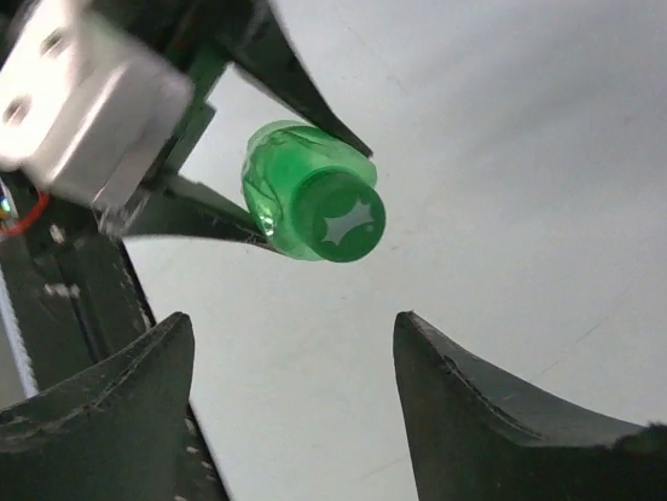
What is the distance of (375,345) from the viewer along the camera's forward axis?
438mm

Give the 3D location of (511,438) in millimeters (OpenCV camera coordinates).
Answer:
(22, 24, 66)

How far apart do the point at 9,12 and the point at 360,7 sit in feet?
1.395

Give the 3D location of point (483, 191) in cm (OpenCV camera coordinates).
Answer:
(13.2, -5.2, 47.2)

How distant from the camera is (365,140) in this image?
0.500 metres

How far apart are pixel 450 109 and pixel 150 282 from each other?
0.326 meters

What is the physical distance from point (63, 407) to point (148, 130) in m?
0.080

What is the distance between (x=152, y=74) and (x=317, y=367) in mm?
341

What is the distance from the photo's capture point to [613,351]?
1.378 feet

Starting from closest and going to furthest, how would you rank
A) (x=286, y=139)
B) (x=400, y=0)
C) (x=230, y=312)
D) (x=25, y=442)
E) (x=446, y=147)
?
(x=25, y=442), (x=286, y=139), (x=230, y=312), (x=446, y=147), (x=400, y=0)

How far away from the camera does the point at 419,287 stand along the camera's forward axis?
0.450 meters

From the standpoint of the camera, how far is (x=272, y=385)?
0.435 m

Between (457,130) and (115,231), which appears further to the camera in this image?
(457,130)

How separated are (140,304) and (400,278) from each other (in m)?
0.237

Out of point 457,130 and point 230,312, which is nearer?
point 230,312

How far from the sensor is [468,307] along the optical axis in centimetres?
44.1

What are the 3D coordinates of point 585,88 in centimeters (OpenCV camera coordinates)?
(23.0, -14.8, 49.6)

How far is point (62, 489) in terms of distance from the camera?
0.213ft

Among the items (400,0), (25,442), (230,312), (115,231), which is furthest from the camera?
(400,0)

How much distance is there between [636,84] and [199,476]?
0.516 m

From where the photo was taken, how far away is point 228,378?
44.0 cm

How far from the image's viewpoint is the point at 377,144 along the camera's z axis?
498 millimetres

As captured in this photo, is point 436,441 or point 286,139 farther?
point 286,139
